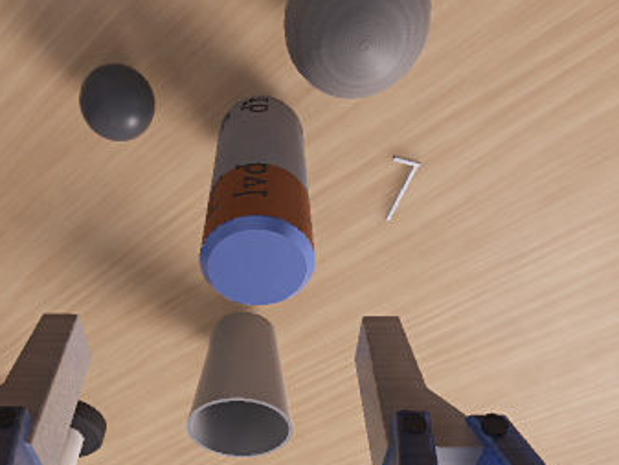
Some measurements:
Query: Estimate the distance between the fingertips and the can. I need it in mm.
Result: About 111 millimetres.
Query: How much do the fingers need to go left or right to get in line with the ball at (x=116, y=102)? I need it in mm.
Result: Left by 69 millimetres.
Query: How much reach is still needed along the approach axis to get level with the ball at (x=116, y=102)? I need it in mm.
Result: About 189 millimetres.
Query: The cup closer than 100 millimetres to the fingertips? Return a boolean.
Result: False
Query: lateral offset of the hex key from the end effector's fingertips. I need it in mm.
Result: Right by 107 millimetres.
